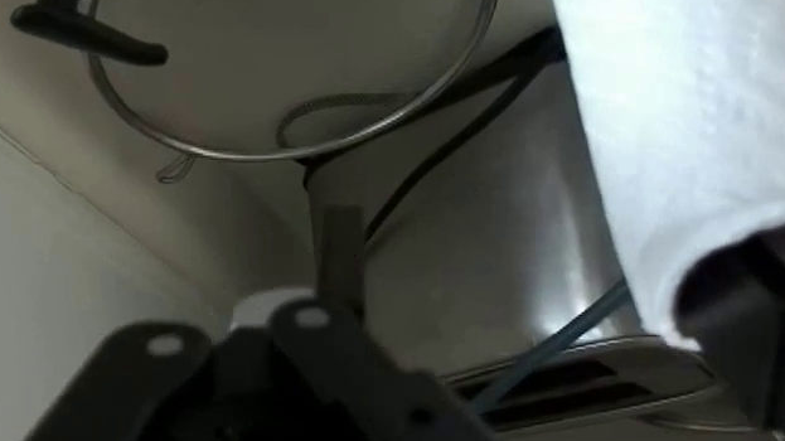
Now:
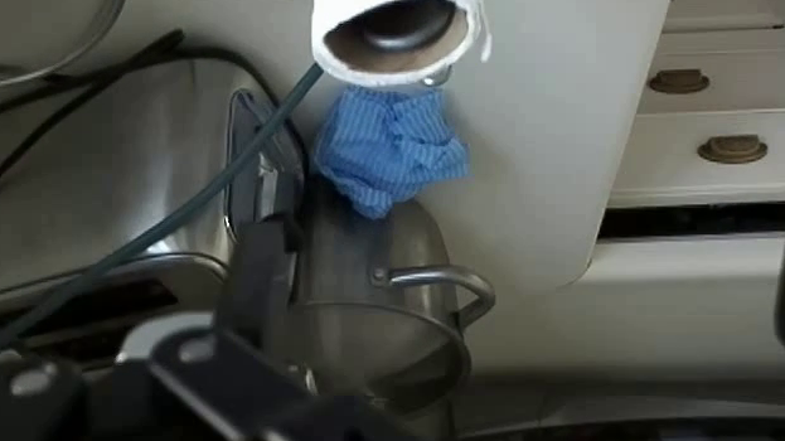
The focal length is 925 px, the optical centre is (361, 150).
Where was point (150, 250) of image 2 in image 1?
[584, 338]
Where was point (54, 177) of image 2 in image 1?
[436, 238]
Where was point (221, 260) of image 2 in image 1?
[682, 344]
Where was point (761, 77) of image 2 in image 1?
out of view
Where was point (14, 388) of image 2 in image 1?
on the gripper
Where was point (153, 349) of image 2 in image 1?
on the gripper
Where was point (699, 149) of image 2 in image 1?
out of view
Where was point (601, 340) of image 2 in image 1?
out of view
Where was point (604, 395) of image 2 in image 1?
out of view
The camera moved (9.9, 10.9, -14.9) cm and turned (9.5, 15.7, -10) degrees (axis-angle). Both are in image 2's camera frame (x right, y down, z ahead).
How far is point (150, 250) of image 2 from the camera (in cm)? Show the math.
In image 1: (584, 338)
Lens distortion: small
With the camera's turn undone = (584, 338) rotated by (-9.5, -15.7, 10) degrees = (281, 514)
Shift in y = 514 - 250 = 264 px
Pixels from centre = 514 - 150 = 364 px
Depth = (focal length * move down - pixels from centre * move ahead) / shift = (925 * 10.9 - 364 * (-14.9)) / 264 = (10082.5 - (-5423.6)) / 264 = 15506.1 / 264 = 58.7 cm
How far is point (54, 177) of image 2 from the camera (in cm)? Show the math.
In image 1: (436, 238)
Lens distortion: small
With the camera's turn undone = (436, 238) rotated by (-9.5, -15.7, 10) degrees = (148, 390)
Shift in y = 390 - 177 = 213 px
Pixels from centre = 390 - 150 = 240 px
Depth = (focal length * move down - pixels from centre * move ahead) / shift = (925 * 10.9 - 240 * (-14.9)) / 213 = (10082.5 - (-3576)) / 213 = 13658.5 / 213 = 64.1 cm
